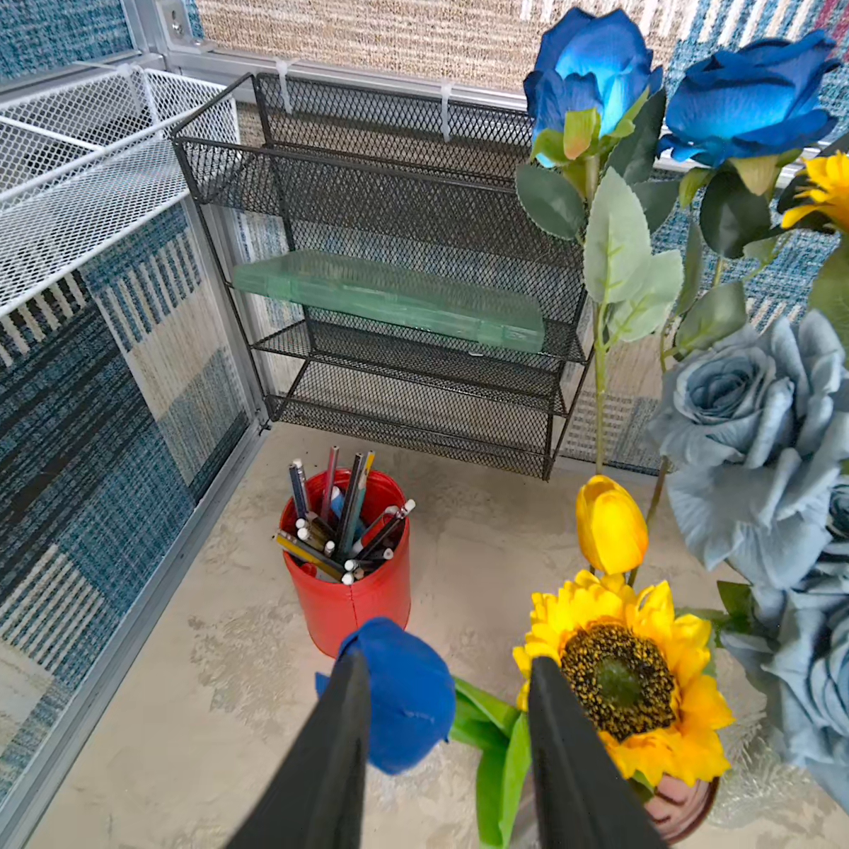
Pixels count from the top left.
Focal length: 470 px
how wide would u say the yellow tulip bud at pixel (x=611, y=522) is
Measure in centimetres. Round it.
Around 3 cm.
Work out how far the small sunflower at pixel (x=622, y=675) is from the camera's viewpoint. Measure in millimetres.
Around 215 mm.
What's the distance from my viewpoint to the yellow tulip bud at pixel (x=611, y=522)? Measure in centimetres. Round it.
Around 22 cm.
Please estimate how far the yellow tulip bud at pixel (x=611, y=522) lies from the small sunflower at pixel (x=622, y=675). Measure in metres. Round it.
Around 0.06 m.
